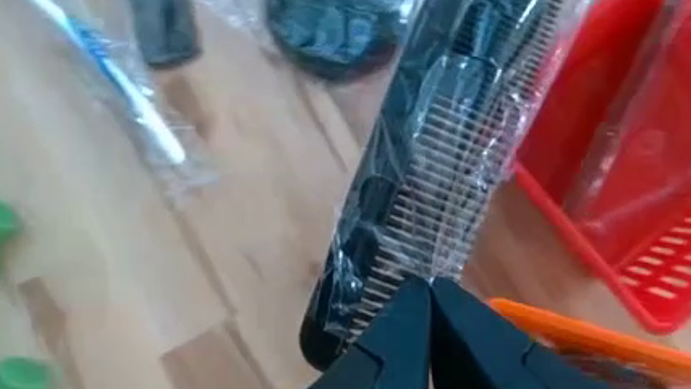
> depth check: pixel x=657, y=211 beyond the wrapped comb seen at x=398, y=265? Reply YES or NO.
YES.
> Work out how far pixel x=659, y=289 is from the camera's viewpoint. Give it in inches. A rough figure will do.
8in.
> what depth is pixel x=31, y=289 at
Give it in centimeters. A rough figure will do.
25cm.
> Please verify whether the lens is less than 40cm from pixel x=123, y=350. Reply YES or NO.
YES.
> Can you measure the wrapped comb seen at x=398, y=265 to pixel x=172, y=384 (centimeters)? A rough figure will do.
17cm.
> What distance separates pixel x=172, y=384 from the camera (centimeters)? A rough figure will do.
24cm.
